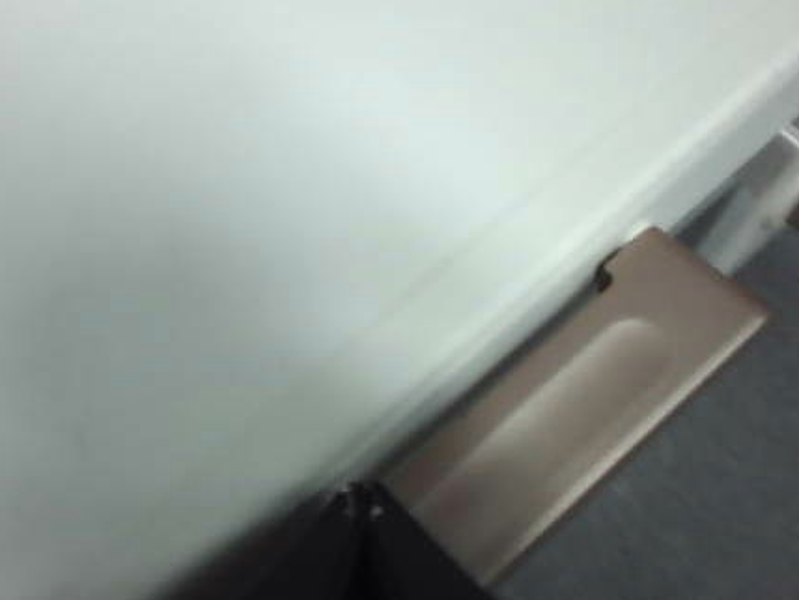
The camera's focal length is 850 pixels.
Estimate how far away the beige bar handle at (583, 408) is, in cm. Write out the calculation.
True span ~ 2.1 cm
Edge pixels: (531, 354), (627, 453)
Apparent span = sqrt((627 - 531)**2 + (453 - 354)**2) = 138 px
Distance = focal length * true span / apparent span = 850 * 2.1 / 138 = 12.9 cm
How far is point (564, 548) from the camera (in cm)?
31.8
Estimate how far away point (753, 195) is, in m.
0.25
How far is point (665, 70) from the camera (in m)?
0.14
